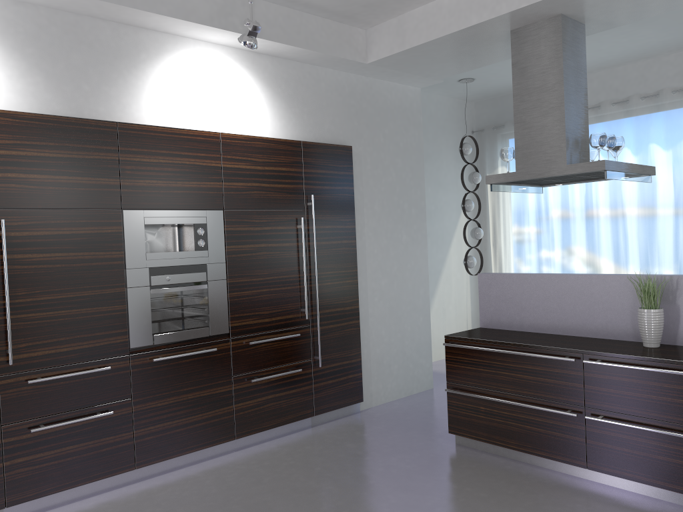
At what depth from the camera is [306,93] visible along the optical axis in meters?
5.23

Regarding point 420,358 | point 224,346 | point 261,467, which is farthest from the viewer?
point 420,358

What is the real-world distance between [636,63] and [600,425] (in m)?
4.79

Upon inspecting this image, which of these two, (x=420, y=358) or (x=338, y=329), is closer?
(x=338, y=329)

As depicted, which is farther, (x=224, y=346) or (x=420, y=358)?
(x=420, y=358)

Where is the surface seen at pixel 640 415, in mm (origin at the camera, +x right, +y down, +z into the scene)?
(1774, 947, 3507)

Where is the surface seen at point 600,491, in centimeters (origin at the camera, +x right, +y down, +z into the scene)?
(160, 145, 365)

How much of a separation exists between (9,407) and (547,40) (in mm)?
4417

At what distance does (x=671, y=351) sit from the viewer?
11.9 feet

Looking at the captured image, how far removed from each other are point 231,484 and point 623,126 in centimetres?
578

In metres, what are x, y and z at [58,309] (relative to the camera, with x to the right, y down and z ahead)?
(-1.80, 0.34, 3.77)

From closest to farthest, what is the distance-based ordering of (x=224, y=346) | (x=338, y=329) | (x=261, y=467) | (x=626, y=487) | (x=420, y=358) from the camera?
(x=626, y=487)
(x=261, y=467)
(x=224, y=346)
(x=338, y=329)
(x=420, y=358)

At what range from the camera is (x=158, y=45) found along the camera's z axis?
14.1 ft

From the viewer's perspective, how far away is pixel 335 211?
535 cm

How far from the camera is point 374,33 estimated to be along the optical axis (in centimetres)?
523

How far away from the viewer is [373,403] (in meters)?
5.73

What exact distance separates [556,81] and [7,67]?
3.71 metres

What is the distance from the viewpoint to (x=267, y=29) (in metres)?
4.59

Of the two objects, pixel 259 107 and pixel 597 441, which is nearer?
pixel 597 441

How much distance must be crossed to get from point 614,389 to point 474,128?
17.8 ft

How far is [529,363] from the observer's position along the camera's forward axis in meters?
4.03

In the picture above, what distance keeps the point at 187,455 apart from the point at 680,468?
3.26 meters

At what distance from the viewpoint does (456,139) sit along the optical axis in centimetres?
809
